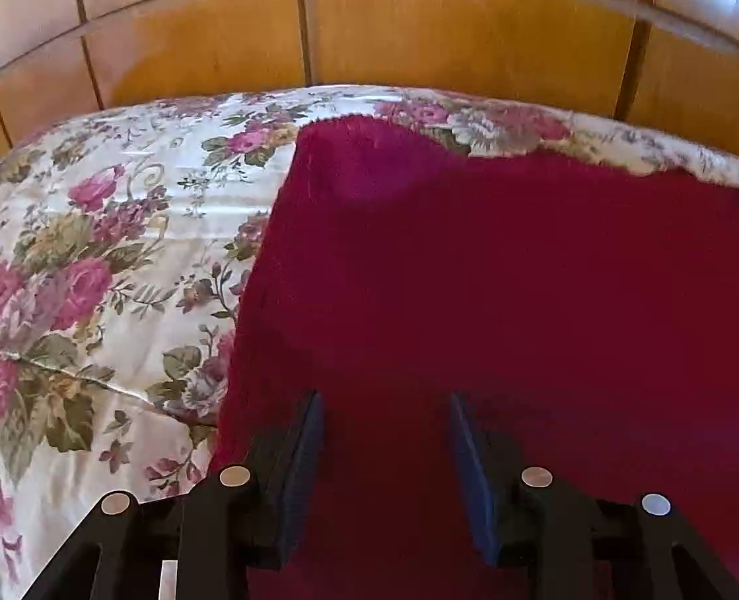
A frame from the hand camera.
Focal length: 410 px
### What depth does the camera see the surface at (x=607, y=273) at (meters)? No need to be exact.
Approximately 0.16 meters.

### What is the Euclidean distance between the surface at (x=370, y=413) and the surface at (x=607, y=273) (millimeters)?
Approximately 119 millimeters.

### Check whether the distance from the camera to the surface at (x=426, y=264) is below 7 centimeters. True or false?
False.

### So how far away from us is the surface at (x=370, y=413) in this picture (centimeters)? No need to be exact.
Approximately 12 centimeters.

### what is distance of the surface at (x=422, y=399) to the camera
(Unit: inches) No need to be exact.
Approximately 5 inches.

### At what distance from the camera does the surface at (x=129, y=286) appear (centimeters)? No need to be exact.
Approximately 20 centimeters.

